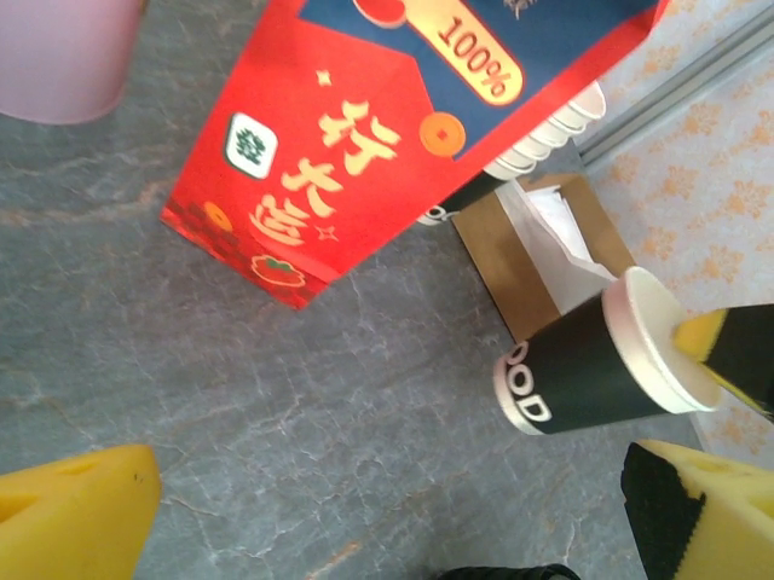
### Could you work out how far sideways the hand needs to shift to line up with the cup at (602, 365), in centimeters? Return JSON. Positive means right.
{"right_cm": 11.8}

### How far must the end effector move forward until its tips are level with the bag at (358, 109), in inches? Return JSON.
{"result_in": 6.0}

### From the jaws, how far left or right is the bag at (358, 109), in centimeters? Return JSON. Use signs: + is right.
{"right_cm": -1.3}

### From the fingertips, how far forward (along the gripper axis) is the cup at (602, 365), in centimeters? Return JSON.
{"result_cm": 14.8}

